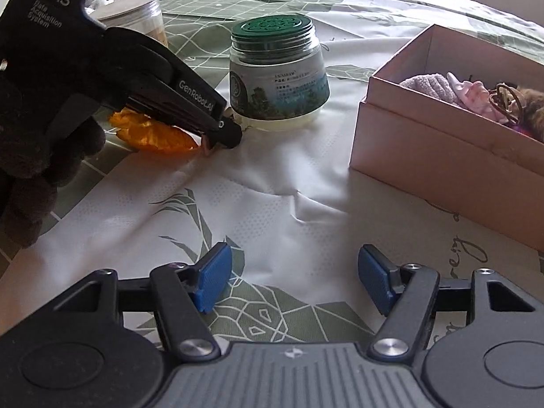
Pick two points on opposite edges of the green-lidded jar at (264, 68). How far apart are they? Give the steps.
Real size ≈ 7.5 cm
Opposite edges: (229, 73), (323, 62)
Size in pixels = √((323 − 229)² + (73 − 62)²) = 95 px
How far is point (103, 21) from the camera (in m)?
0.234
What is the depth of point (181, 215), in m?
0.188
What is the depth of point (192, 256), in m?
0.166
